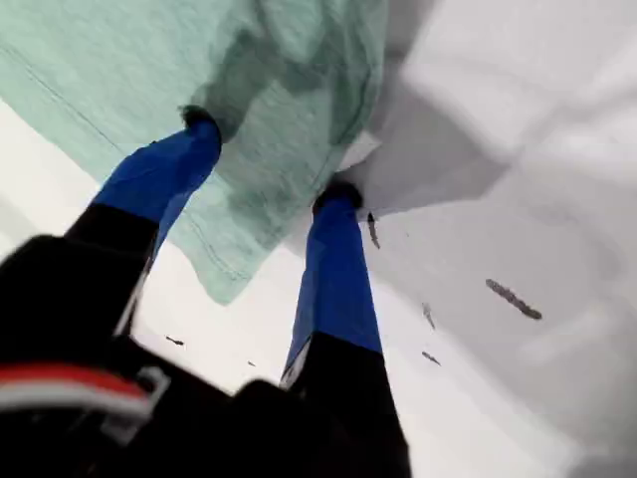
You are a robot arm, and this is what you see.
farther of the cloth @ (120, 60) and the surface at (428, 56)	the cloth @ (120, 60)
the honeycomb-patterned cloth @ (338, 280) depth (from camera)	can't see any honeycomb-patterned cloth
